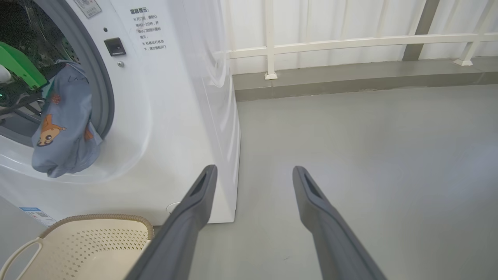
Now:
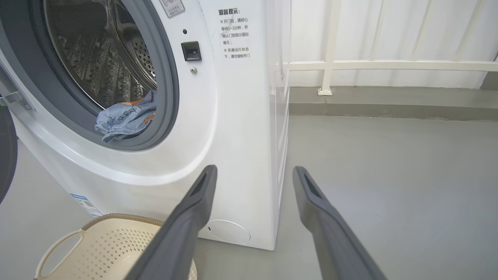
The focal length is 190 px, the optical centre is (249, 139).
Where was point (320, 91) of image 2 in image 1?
[266, 76]
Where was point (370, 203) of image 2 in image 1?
[313, 167]
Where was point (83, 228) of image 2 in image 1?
[40, 236]
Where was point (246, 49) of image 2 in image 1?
[162, 41]
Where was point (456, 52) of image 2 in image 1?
[378, 29]
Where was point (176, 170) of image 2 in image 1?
[125, 163]
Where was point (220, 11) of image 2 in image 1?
[131, 11]
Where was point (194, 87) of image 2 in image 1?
[124, 80]
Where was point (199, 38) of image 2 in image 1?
[120, 35]
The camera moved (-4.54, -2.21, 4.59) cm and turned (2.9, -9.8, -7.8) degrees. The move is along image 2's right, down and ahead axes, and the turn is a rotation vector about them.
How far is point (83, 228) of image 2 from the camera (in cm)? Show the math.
Same point in image 1: (40, 236)
Lens distortion: too large to triangulate
Depth ≈ 40.2 cm
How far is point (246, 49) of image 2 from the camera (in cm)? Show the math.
Same point in image 1: (162, 41)
Lens distortion: small
Corrected for the turn = (162, 41) rotated by (-2.9, 9.8, 7.8) degrees = (212, 50)
Parallax in x = 212 − 246 = -34 px
Pixels from centre = 212 − 249 = -37 px
Depth = (focal length × move right − pixels from centre × move ahead) ÷ parallax = (190 × (-4.54) − (-37) × 4.59) ÷ (-34) = (-862.6 − (-169.83)) ÷ (-34) = -692.77 ÷ (-34) = 20.4 cm
